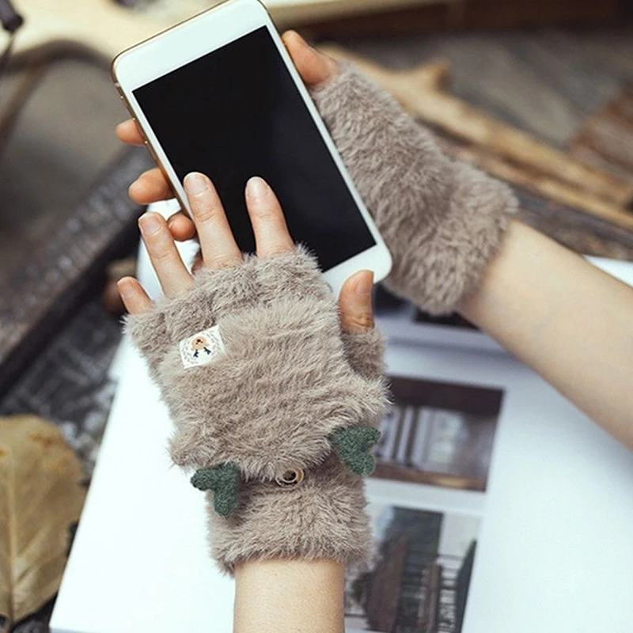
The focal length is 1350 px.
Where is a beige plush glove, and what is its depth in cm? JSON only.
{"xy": [270, 408], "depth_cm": 66.4}
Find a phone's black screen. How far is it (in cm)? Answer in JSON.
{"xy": [255, 138], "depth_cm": 74.0}
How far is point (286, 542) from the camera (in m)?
0.67
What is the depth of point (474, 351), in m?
0.82
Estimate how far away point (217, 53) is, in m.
0.73
